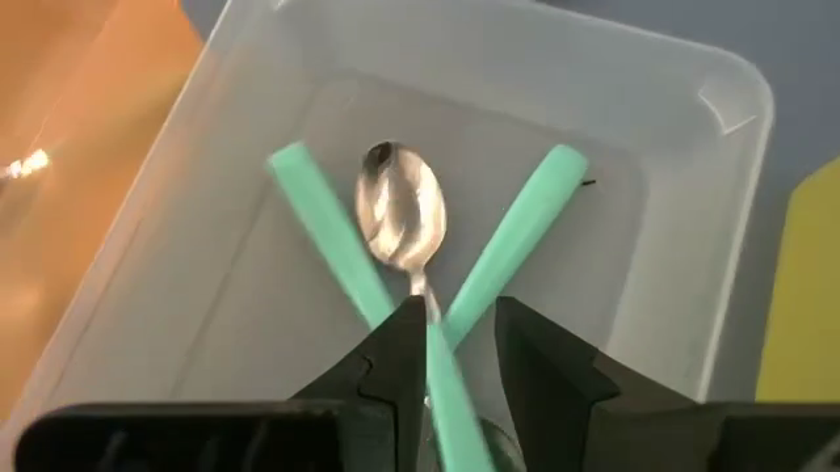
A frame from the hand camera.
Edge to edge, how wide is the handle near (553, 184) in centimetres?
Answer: I'd estimate 1.6 centimetres.
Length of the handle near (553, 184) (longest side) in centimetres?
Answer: around 9.8 centimetres
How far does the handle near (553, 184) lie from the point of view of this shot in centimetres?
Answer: It's 18.2 centimetres away.
